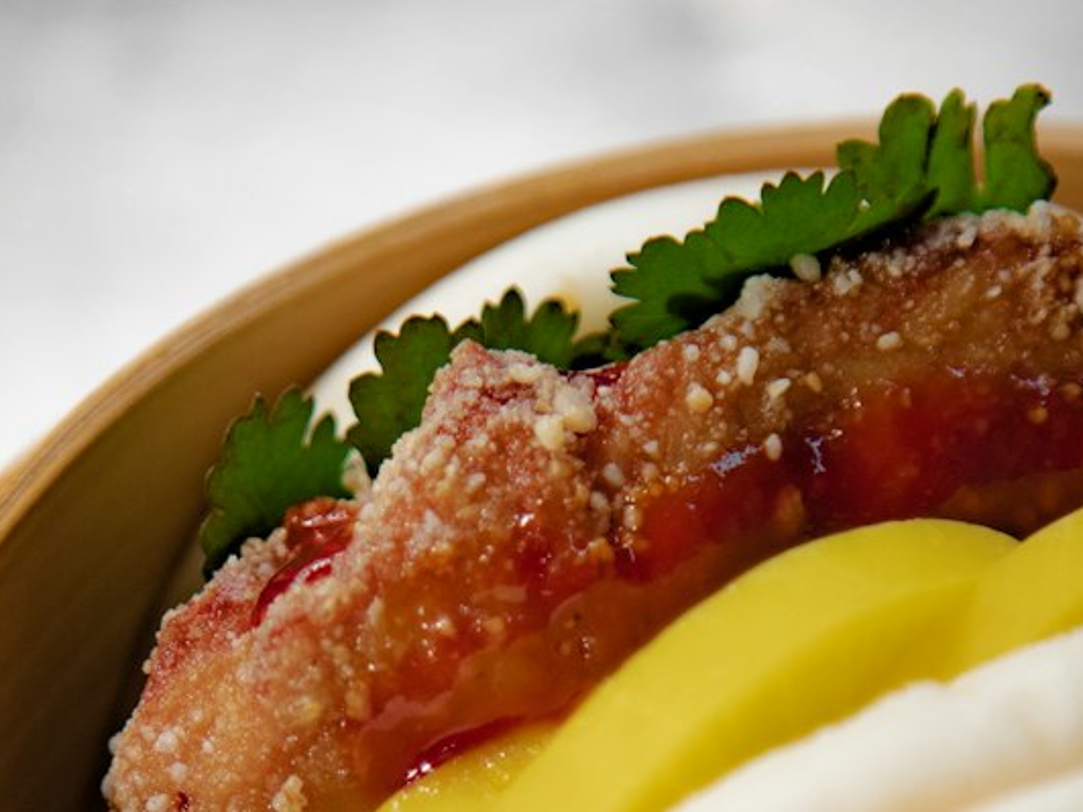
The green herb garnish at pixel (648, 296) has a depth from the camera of 12.4 in.
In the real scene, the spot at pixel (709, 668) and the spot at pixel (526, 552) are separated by 0.9 in, point to point.
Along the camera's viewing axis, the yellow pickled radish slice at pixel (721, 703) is 10.9 in out.
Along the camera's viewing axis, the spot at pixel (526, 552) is 11.6 in out.
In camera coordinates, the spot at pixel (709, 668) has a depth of 11.0 in.
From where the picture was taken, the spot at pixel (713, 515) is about 11.8 in away.
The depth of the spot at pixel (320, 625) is 11.7 in.
